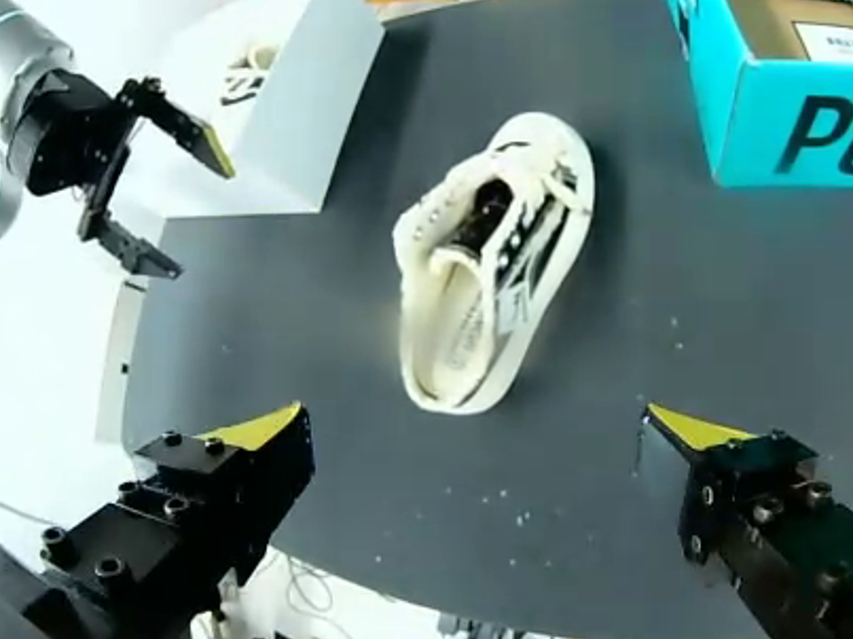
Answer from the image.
true width of the shoe at column 487, row 244 ... 13 centimetres
the shoe at column 487, row 244 max extent ... 25 centimetres
the white box at column 280, row 136 depth (from camera) ... 42 centimetres
the white label at column 830, row 43 depth (from camera) ... 34 centimetres
